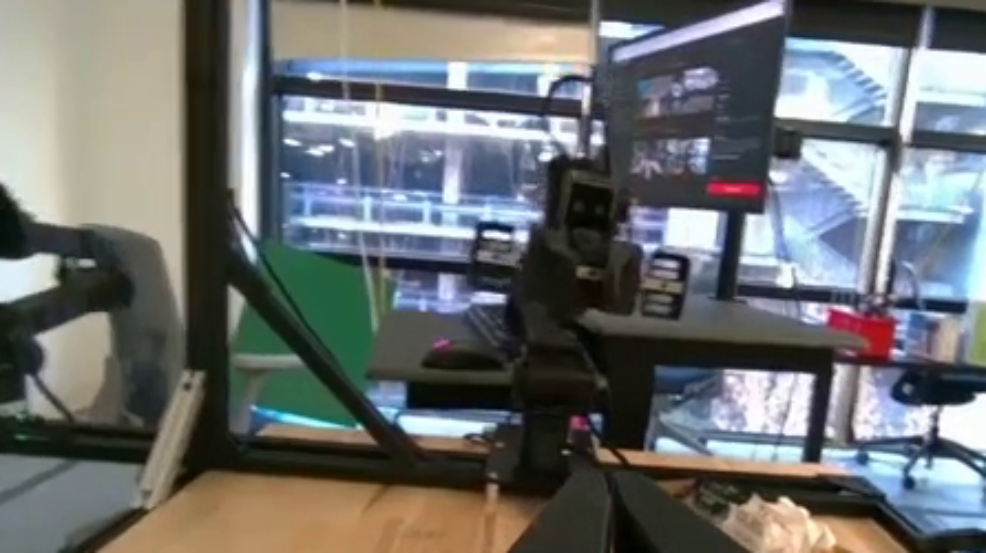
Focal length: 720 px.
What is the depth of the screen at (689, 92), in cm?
122.4
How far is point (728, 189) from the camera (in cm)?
114.4
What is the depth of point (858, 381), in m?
3.548
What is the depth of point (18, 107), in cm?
220.9
